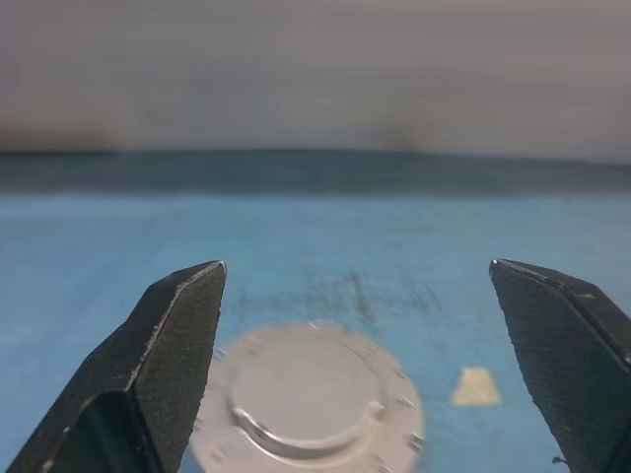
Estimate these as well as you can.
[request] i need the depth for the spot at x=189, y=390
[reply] 80 millimetres
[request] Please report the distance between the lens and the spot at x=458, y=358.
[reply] 228 millimetres
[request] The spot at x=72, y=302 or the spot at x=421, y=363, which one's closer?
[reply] the spot at x=421, y=363
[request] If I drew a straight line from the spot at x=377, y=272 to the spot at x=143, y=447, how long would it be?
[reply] 261 millimetres
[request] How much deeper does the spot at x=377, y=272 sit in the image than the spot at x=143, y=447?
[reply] 249 millimetres
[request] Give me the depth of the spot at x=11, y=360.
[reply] 210 millimetres
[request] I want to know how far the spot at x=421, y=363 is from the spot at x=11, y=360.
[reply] 230 millimetres
